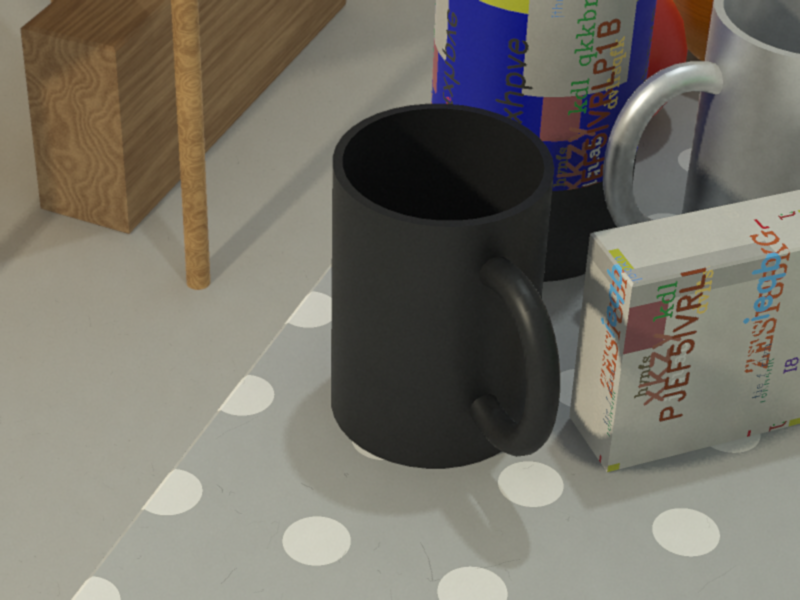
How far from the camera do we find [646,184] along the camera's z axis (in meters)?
0.713

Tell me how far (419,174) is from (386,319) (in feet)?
0.201

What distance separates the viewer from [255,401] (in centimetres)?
60.5

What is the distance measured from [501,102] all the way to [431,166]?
1.81 inches

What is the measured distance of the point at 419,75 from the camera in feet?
8.195

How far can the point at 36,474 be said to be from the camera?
1857mm

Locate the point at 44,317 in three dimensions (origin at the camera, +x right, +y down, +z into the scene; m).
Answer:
(-0.401, 0.020, 2.058)

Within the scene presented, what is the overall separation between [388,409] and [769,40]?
0.198m

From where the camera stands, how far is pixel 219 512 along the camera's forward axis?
56.3cm

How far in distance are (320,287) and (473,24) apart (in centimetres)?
11.3

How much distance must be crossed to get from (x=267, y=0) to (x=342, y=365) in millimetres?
1853

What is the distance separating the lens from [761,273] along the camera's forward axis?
0.553 metres

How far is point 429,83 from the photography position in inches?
97.72

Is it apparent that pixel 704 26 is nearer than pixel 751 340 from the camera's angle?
No

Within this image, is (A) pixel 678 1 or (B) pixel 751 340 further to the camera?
(A) pixel 678 1

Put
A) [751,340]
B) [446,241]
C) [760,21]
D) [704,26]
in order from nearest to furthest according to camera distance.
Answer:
[446,241]
[751,340]
[760,21]
[704,26]

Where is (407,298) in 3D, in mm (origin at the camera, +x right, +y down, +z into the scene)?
(2, 0, 541)

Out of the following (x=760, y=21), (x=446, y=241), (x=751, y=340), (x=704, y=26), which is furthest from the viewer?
(x=704, y=26)

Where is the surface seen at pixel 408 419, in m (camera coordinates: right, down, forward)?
(0.003, 0.037, 0.570)

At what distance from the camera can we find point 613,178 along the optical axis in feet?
2.020

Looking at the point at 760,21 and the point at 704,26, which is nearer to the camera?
the point at 760,21

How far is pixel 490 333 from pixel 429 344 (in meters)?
0.019

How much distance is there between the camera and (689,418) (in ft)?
1.905
